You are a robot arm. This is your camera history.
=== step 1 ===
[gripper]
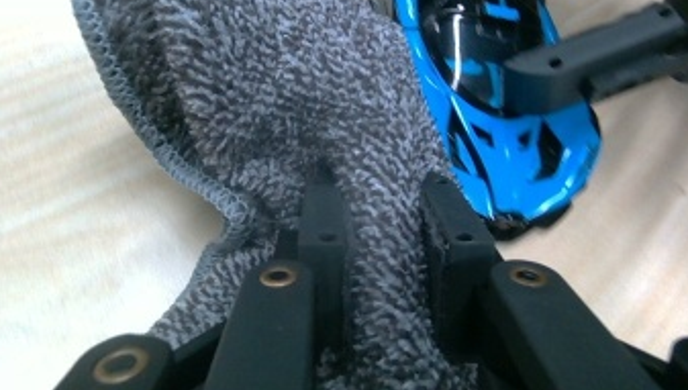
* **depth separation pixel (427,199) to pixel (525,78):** 37 mm
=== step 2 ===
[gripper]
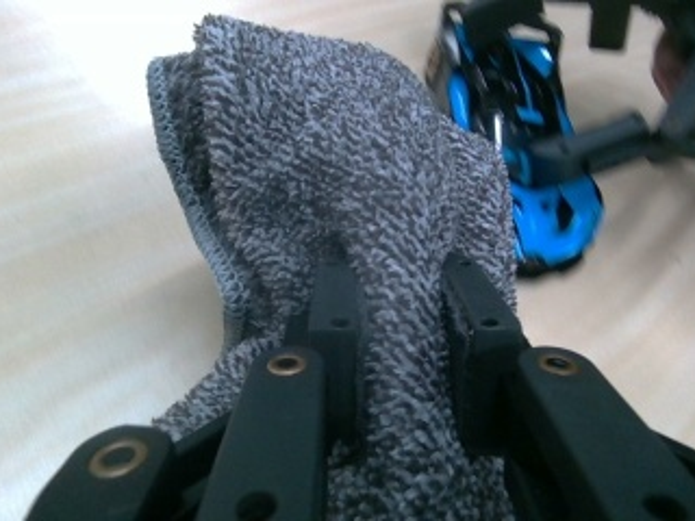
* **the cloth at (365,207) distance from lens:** 80 mm
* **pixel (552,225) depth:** 191 mm
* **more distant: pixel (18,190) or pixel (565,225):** pixel (565,225)
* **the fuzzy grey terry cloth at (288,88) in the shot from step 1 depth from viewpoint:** 81 mm
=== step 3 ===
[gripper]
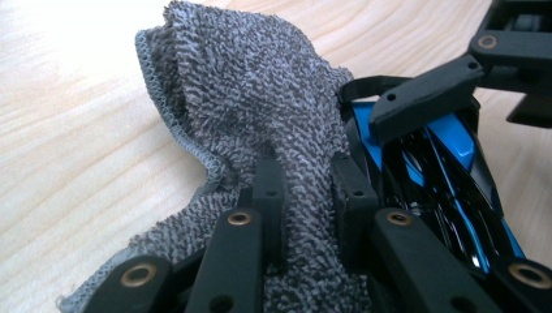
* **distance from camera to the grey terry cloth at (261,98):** 83 mm
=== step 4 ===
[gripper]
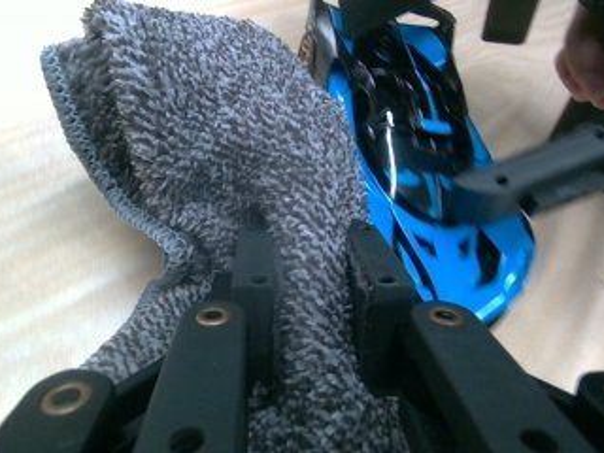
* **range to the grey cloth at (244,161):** 84 mm
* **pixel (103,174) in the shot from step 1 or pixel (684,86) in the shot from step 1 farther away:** pixel (684,86) in the shot from step 1
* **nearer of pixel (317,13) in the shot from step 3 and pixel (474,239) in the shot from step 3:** pixel (474,239) in the shot from step 3
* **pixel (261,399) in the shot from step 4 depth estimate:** 71 mm
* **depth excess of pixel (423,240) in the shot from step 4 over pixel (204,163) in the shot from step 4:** 45 mm
